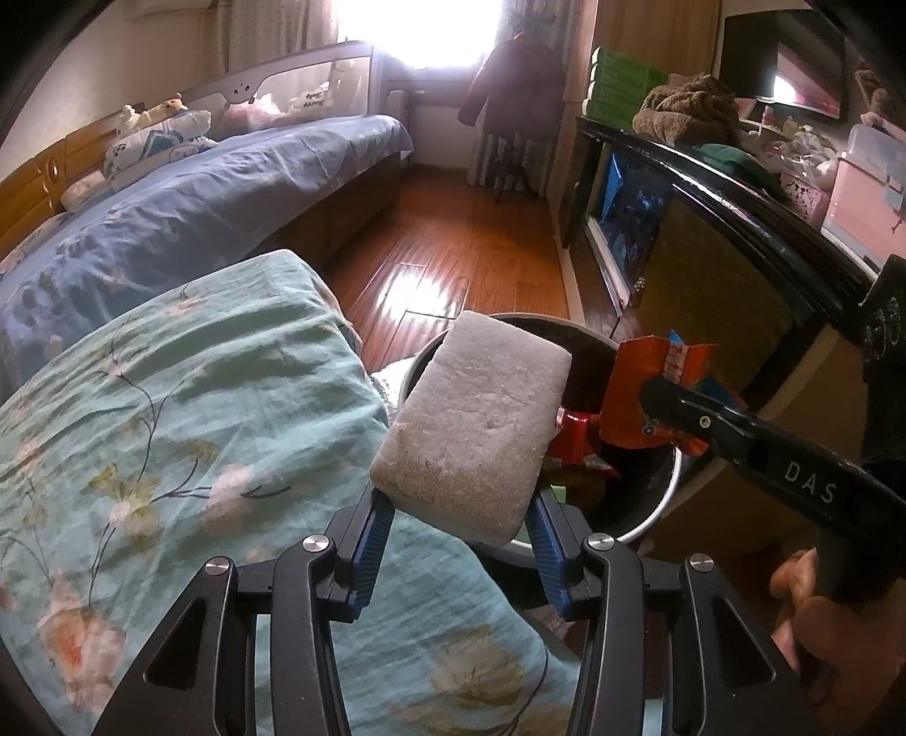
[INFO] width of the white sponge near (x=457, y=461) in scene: 1.8 inches
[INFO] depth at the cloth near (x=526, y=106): 55.2 inches
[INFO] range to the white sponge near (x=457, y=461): 3.9 inches
